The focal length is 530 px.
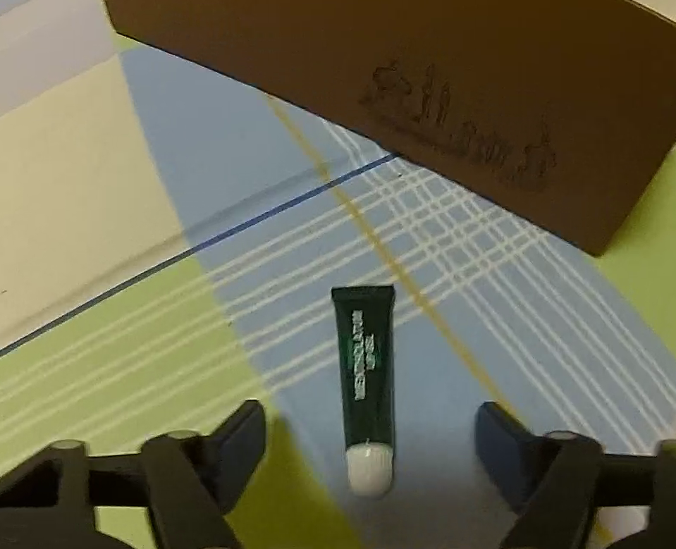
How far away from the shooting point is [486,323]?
0.662 ft

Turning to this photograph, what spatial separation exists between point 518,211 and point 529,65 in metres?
0.077

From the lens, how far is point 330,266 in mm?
218

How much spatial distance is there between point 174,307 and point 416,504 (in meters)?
0.122

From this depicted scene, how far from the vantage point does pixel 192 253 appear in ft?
0.732

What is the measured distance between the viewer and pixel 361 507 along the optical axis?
0.546 ft

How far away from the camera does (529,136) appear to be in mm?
191

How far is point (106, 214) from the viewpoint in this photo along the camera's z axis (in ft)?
0.773

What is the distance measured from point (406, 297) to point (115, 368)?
0.121 meters

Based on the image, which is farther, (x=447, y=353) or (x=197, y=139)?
(x=197, y=139)

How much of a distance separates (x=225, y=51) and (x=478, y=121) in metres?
0.149

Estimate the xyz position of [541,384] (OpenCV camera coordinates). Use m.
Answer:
(0.077, 0.042, 0.186)

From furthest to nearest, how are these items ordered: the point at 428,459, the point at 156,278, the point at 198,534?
1. the point at 156,278
2. the point at 428,459
3. the point at 198,534

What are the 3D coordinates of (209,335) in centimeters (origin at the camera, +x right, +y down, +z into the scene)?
(-5.1, 2.4, 20.3)

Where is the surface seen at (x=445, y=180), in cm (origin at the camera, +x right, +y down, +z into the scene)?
(5.0, -4.4, 24.1)

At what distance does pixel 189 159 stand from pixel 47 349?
0.376 feet

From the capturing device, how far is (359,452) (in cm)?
16.6

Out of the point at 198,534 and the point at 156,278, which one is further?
the point at 156,278

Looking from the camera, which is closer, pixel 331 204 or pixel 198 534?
pixel 198 534

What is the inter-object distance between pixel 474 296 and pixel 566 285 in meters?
0.042

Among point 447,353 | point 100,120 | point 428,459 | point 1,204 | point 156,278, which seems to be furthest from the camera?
point 100,120

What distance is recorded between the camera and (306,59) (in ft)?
0.773

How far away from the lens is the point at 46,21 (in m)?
0.340
